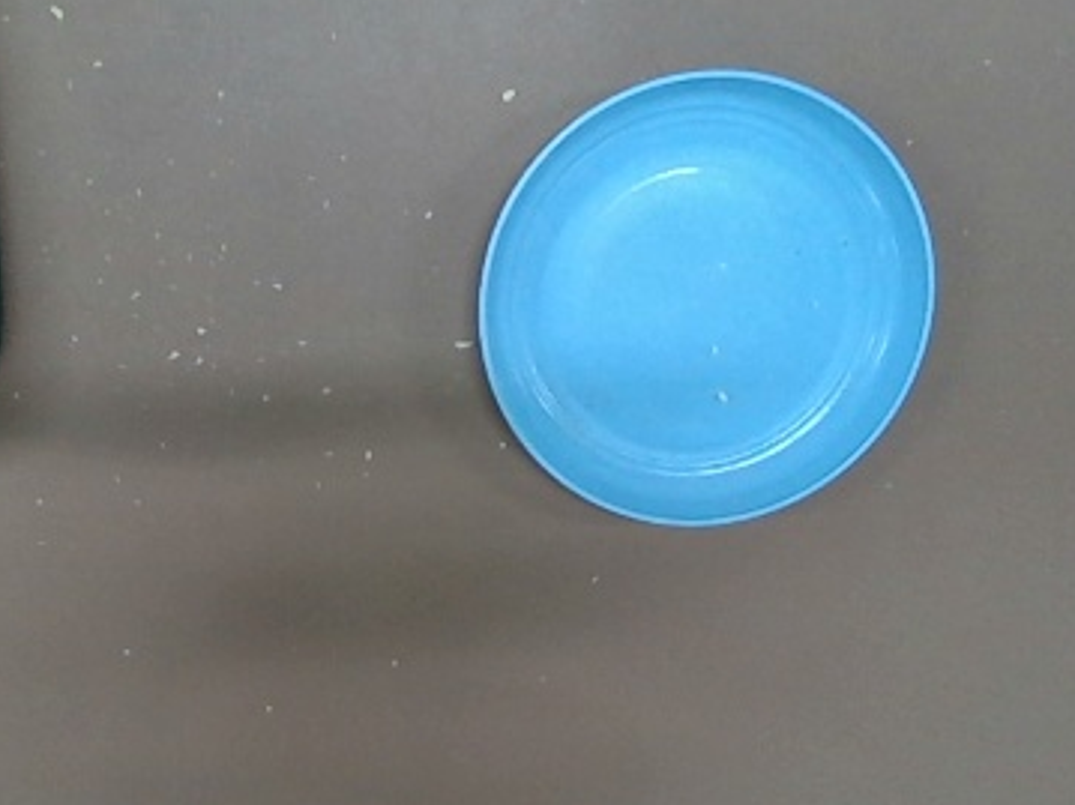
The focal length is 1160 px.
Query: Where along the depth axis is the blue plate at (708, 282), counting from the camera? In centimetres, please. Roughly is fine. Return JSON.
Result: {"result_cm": 52}
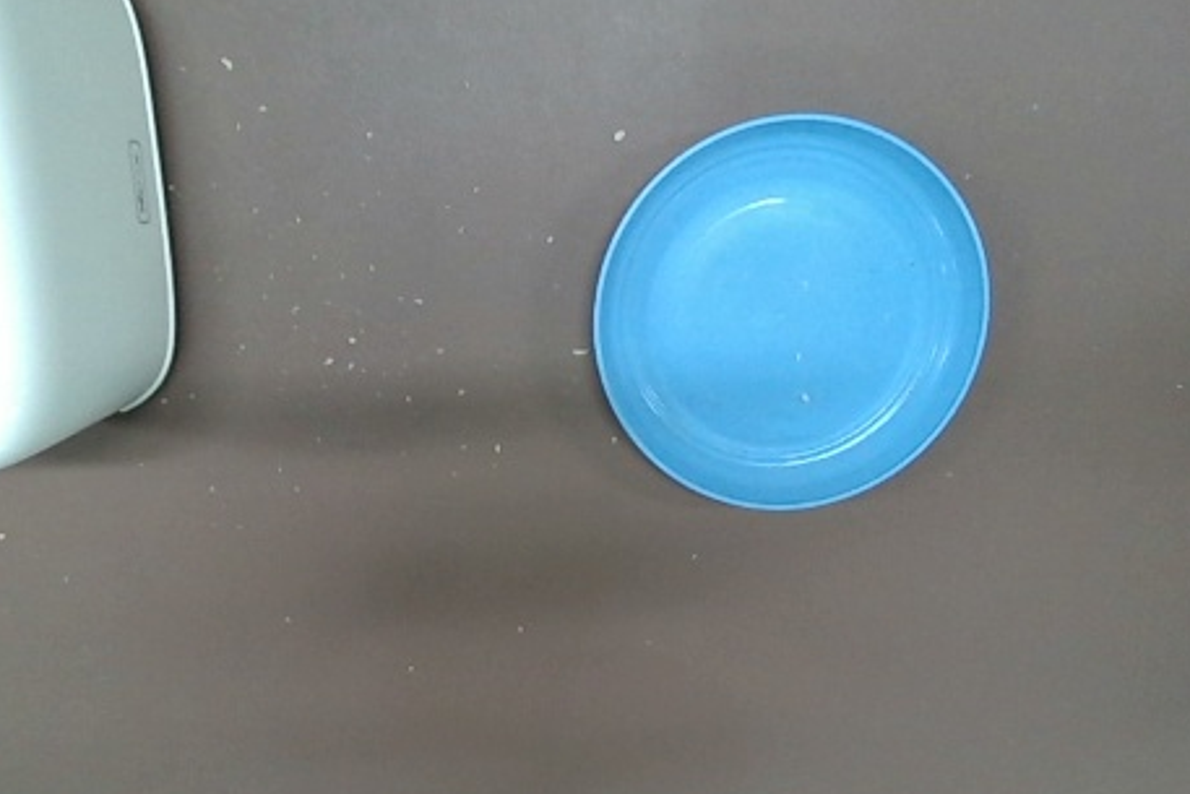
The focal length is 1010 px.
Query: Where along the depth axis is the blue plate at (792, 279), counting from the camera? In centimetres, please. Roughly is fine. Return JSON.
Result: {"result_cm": 52}
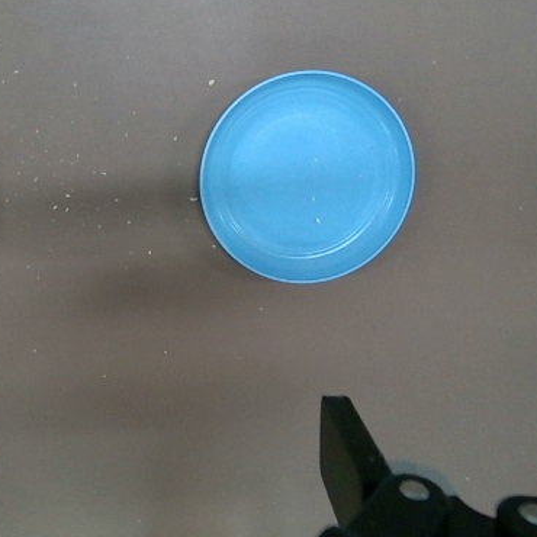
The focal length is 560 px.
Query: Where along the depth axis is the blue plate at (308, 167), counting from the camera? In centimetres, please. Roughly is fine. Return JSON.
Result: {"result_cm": 53}
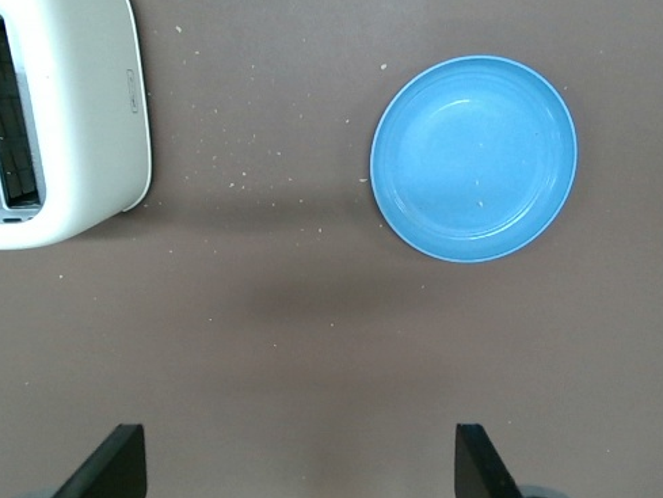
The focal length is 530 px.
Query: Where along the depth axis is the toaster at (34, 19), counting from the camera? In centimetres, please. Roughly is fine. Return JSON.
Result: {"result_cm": 34}
